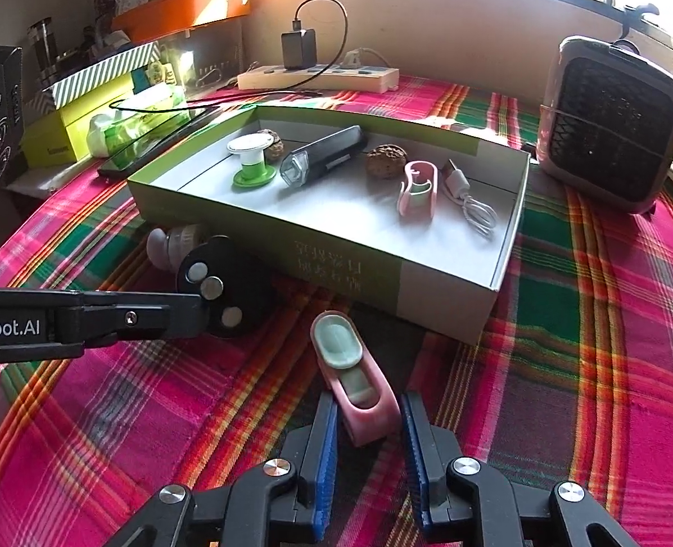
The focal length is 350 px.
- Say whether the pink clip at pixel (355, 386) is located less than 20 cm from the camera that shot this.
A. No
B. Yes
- B
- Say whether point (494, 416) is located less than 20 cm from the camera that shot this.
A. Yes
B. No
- A
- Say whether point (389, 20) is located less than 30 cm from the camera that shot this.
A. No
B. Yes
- A
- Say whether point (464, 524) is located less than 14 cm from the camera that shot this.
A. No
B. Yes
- B
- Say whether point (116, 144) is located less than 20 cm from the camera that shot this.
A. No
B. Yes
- A
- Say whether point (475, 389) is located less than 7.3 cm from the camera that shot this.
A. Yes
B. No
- B
